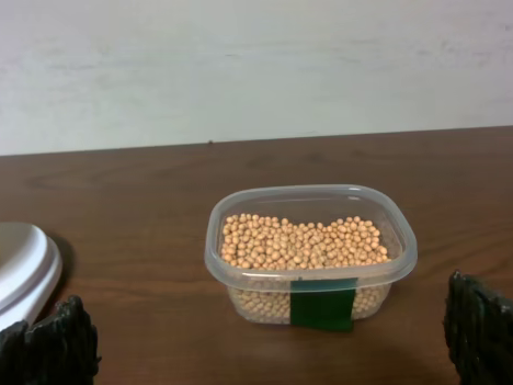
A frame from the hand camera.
how far the green label from gripper fingers
No need to be exact. Write numbers in words. -> eighteen centimetres
